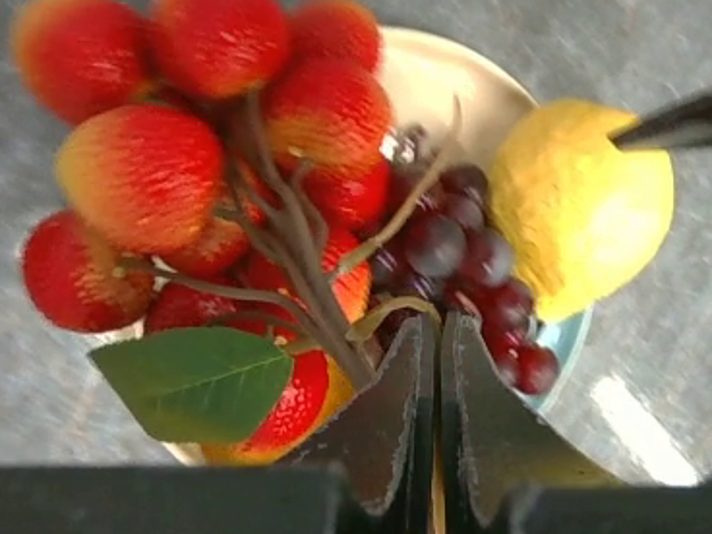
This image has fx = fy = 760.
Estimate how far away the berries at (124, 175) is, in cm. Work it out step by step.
Physical size ≈ 4.1 cm
Endpoints: (56, 168), (223, 187)
Size in the image = √((223 − 56)² + (187 − 168)²) = 168 px
Distance from the camera = focal length × physical size / size in the image = 760 × 4.1 / 168 = 18.5 cm
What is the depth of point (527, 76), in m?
0.342
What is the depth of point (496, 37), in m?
0.333
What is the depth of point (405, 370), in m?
0.112
